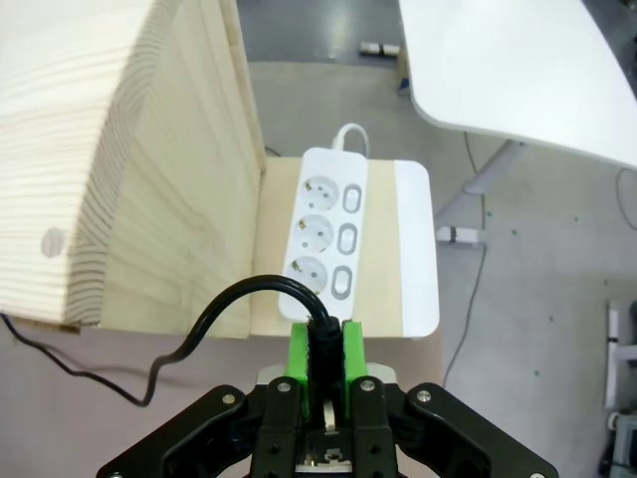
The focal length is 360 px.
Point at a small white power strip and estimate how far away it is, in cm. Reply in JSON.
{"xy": [325, 228], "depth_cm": 34.5}
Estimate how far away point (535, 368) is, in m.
1.25
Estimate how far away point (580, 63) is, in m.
0.58
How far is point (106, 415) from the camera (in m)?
0.36
